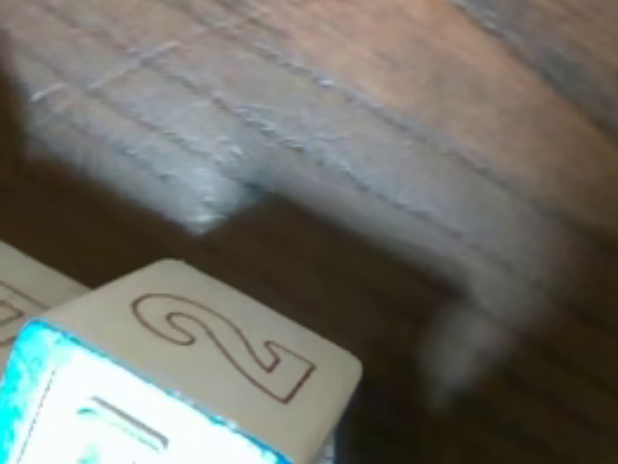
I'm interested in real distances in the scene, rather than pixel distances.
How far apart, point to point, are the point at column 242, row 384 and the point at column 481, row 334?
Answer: 3.2 centimeters
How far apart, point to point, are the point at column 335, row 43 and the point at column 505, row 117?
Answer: 2.1 centimeters
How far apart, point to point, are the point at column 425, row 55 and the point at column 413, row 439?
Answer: 4.7 centimeters
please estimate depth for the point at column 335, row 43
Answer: 9.1 centimeters
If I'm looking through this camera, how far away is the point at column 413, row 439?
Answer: 9.6 centimeters
